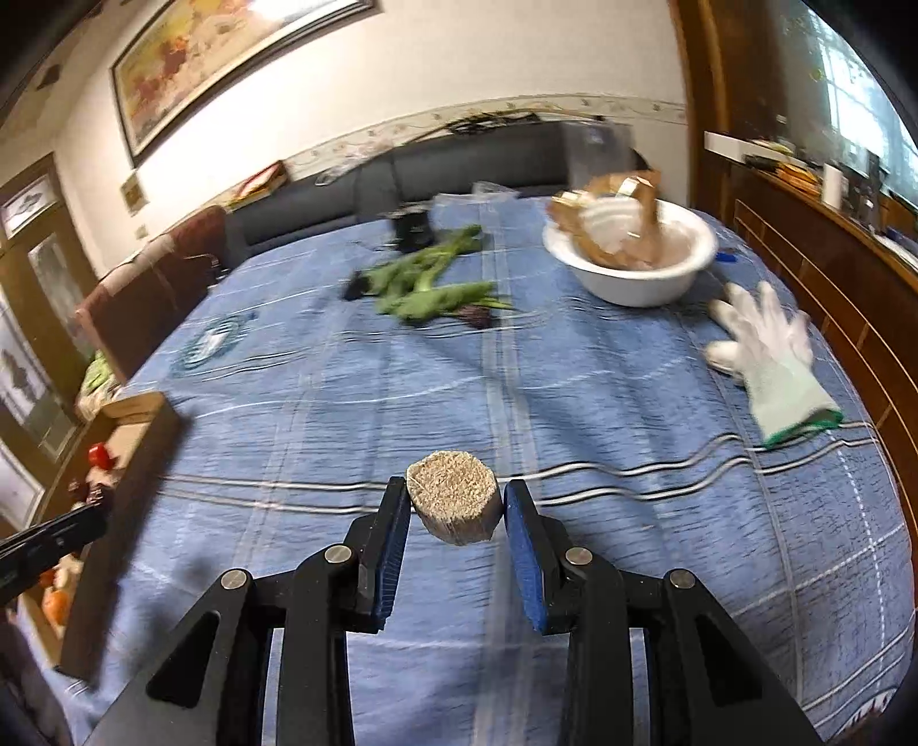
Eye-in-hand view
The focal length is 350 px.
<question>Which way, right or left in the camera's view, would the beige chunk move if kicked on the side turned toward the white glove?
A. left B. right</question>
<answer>A</answer>
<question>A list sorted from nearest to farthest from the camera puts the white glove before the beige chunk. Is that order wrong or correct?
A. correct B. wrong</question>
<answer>B</answer>
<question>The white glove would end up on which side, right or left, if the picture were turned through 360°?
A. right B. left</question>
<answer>A</answer>
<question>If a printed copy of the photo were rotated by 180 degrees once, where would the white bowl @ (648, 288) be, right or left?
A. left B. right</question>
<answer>A</answer>
